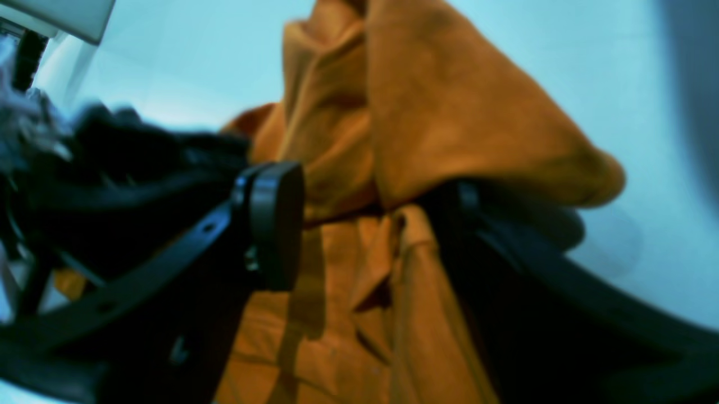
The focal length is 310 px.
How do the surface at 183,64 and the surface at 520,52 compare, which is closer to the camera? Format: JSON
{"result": "surface at 520,52"}
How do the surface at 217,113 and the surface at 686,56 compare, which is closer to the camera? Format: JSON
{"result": "surface at 686,56"}
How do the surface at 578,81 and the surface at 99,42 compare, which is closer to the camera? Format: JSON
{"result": "surface at 578,81"}
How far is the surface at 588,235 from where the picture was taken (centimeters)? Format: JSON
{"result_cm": 10.4}
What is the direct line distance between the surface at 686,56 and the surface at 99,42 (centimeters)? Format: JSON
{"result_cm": 68.2}
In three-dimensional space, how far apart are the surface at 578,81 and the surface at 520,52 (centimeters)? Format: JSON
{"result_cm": 2.7}
